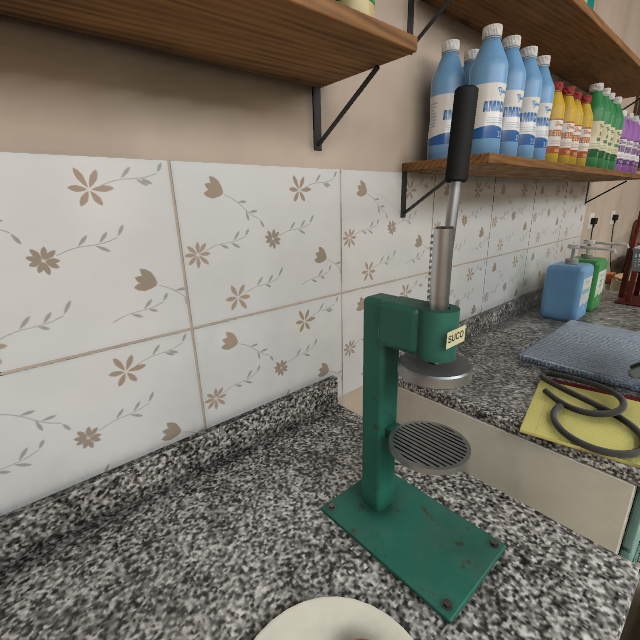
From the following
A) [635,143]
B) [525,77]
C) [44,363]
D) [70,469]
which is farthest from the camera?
[635,143]

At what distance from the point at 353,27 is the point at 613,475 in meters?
0.860

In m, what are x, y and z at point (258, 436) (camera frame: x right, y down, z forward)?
(-0.127, 0.241, 0.762)

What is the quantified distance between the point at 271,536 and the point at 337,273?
1.733 ft

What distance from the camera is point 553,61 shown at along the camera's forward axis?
1.221 metres

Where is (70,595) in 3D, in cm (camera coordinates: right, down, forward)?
(-31.9, 35.3, 47.1)

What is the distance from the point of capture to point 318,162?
29.08 inches

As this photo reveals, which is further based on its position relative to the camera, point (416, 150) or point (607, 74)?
point (607, 74)

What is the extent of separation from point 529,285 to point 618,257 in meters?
1.641

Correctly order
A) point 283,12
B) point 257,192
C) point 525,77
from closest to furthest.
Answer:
1. point 283,12
2. point 257,192
3. point 525,77

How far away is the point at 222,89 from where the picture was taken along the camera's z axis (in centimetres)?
58.6

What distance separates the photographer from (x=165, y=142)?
0.548 meters

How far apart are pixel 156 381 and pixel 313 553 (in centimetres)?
36.0

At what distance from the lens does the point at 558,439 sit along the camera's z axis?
2.411 ft

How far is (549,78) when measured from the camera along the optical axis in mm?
927

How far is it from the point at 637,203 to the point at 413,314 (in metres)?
3.292

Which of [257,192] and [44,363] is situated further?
[257,192]

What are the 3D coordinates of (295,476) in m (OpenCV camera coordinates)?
(-0.044, 0.283, 0.666)

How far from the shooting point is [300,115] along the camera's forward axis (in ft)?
2.260

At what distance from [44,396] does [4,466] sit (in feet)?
0.339

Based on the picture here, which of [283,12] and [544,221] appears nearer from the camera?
[283,12]

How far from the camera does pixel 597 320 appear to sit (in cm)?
145.8

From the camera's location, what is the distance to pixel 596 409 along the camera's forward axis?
2.739 feet
